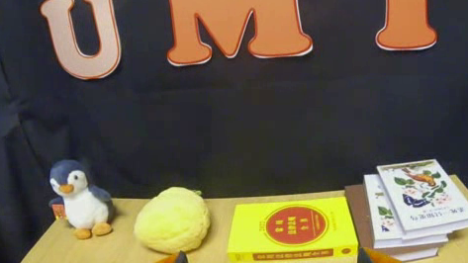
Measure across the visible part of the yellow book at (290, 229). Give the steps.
Actual size ≈ 26.3 cm
Edges: (229, 233), (353, 225)
Size in the image = sqrt((353 - 229)^2 + (233 - 225)^2) = 124 px
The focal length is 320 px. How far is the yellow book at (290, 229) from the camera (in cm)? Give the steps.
Distance from the camera = focal length * actual size / size in the image = 320 * 26.3 / 124 = 67.9 cm
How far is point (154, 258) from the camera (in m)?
0.64
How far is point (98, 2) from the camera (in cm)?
75.1
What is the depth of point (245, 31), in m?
0.75
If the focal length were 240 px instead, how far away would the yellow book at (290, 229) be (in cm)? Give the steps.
Distance from the camera = focal length * actual size / size in the image = 240 * 26.3 / 124 = 50.9 cm
